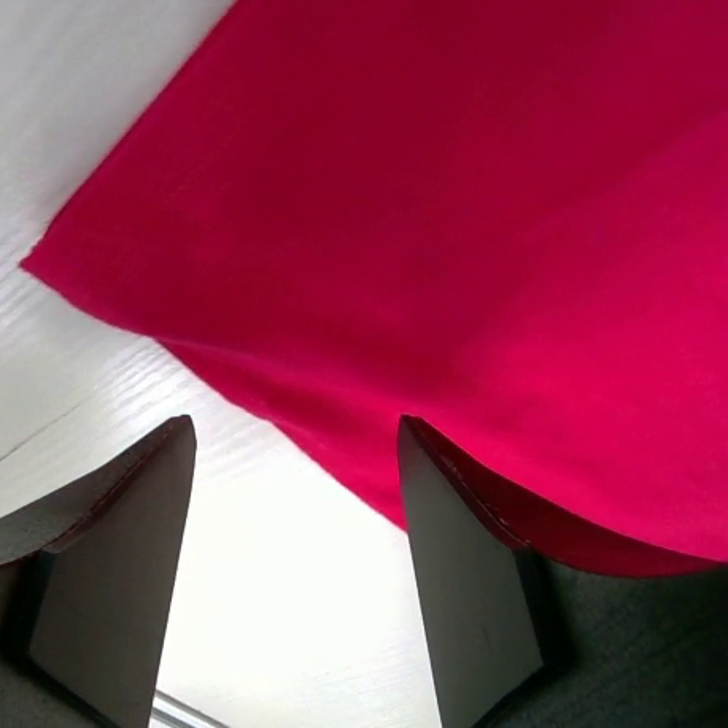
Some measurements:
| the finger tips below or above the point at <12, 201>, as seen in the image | Below |
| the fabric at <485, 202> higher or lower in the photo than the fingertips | Higher |
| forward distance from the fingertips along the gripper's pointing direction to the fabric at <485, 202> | 2.9cm |
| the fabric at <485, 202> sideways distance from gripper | Right 4.1cm |
